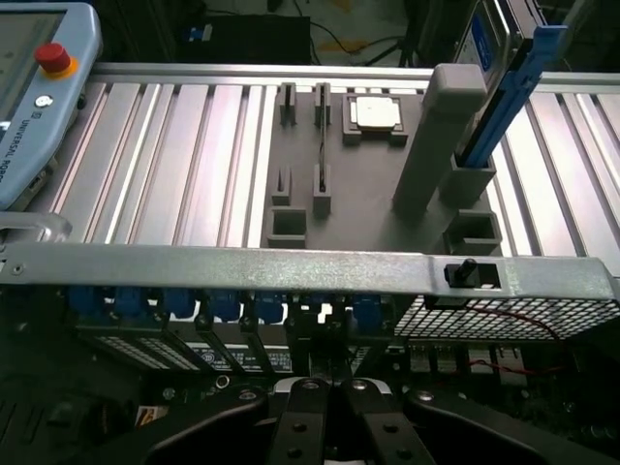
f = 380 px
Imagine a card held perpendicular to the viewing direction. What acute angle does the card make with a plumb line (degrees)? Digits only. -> 60
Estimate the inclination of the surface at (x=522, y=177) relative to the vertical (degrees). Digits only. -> 90
